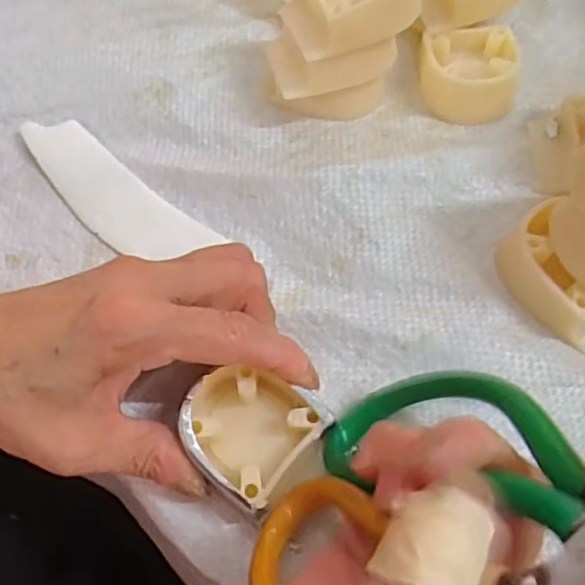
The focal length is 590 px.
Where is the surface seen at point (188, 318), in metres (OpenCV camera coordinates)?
(-0.035, 0.009, 0.200)

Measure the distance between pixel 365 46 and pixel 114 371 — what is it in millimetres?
185

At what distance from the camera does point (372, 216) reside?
0.272m

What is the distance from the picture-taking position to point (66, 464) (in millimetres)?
197

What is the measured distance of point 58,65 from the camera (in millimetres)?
320

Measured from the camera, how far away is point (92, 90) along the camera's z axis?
0.317 metres

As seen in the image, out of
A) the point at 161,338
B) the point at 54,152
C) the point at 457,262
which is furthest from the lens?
the point at 54,152

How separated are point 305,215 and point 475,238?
7.8cm

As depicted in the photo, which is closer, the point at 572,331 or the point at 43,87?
the point at 572,331

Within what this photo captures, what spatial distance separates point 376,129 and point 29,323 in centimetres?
19.3

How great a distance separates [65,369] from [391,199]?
0.532 feet

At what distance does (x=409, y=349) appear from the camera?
24.0 centimetres

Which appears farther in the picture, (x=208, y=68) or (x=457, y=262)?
(x=208, y=68)

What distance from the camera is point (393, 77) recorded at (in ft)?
1.068

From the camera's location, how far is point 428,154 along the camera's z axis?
28.6 centimetres

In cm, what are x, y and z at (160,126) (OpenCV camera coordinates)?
(-6.9, -8.7, 30.9)

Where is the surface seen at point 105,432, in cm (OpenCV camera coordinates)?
(-6.4, 4.8, 20.3)

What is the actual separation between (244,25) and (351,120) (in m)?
0.092

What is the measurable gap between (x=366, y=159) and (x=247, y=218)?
6.4 centimetres

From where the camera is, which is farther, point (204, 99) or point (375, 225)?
point (204, 99)

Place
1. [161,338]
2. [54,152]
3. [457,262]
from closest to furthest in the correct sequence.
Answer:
[161,338] → [457,262] → [54,152]

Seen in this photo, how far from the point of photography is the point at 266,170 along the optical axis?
288 millimetres

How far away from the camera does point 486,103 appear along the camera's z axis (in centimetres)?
29.1
